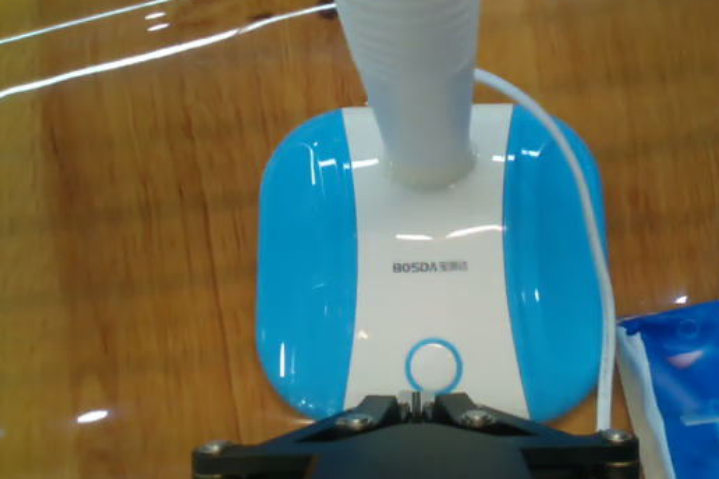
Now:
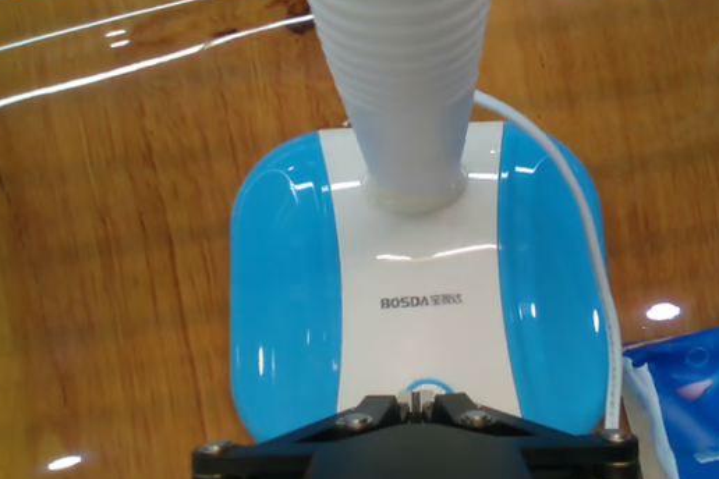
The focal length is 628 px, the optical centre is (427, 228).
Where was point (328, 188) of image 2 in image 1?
[349, 165]
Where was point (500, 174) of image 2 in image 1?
[507, 156]
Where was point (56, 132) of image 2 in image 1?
[104, 105]
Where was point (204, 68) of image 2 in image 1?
[240, 49]
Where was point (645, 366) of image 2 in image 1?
[638, 335]
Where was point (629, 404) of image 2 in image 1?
[621, 369]
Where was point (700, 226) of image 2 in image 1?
[698, 209]
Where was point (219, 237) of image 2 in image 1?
[249, 205]
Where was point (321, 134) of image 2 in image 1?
[344, 111]
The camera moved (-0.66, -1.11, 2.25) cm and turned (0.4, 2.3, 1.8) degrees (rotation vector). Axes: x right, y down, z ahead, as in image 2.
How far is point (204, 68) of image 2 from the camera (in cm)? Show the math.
Match in image 1: (240, 49)
Lens distortion: small
With the camera's turn undone = (240, 49) rotated by (-0.4, -2.3, -1.8) degrees = (207, 58)
Parallax in y = 58 - 68 = -10 px
Pixels from centre = 58 - 228 = -170 px
Depth = (focal length * move down - pixels from centre * move ahead) / parallax = (628 * (-1.11) - (-170) * 2.25) / (-10) = (-697.08 - (-382.5)) / (-10) = -314.58 / (-10) = 31.5 cm
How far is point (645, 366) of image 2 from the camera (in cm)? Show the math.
Match in image 1: (638, 335)
Lens distortion: small
With the camera's turn undone = (638, 335) rotated by (-0.4, -2.3, -1.8) degrees = (614, 332)
Parallax in y = 332 - 366 = -34 px
Pixels from centre = 332 - 228 = 104 px
Depth = (focal length * move down - pixels from centre * move ahead) / parallax = (628 * (-1.11) - 104 * 2.25) / (-34) = (-697.08 - 234) / (-34) = -931.08 / (-34) = 27.4 cm
